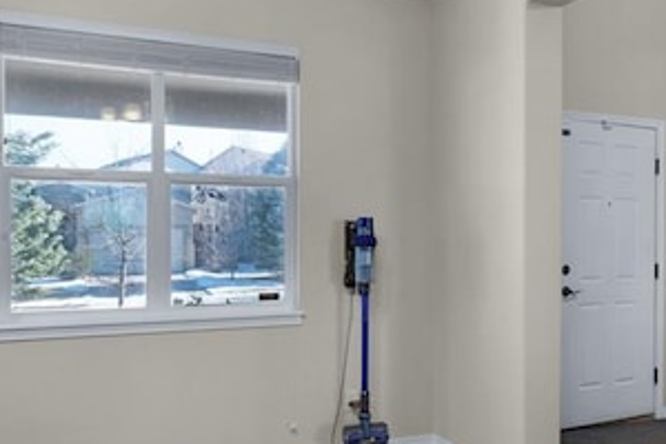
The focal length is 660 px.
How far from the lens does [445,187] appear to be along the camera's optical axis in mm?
3976

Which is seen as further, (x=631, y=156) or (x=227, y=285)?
(x=631, y=156)

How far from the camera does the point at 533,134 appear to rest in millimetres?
3317

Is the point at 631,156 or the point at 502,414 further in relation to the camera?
the point at 631,156

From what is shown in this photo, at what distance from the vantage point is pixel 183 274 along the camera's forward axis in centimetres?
362

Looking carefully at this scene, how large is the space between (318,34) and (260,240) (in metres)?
1.24

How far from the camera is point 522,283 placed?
332 cm

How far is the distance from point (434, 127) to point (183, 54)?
1.56 meters

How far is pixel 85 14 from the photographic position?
337 centimetres

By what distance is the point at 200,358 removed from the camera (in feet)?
11.7

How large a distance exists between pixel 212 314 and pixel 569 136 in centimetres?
269

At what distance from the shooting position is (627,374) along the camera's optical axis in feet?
15.5

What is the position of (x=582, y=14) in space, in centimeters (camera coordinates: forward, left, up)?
(459, -172, 143)

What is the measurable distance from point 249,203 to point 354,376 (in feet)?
3.90

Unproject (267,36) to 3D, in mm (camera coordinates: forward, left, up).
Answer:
(3728, 367, 1036)

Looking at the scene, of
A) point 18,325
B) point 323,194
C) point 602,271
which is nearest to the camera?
point 18,325

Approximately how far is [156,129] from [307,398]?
1.72 meters

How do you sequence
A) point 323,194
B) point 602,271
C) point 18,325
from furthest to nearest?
1. point 602,271
2. point 323,194
3. point 18,325

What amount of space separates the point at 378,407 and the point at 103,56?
2.49 meters

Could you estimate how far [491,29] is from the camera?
3576mm

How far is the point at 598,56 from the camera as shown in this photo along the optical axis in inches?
183

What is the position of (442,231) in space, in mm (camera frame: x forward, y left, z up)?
(3998, -660, -61)

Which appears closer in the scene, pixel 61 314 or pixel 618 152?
pixel 61 314
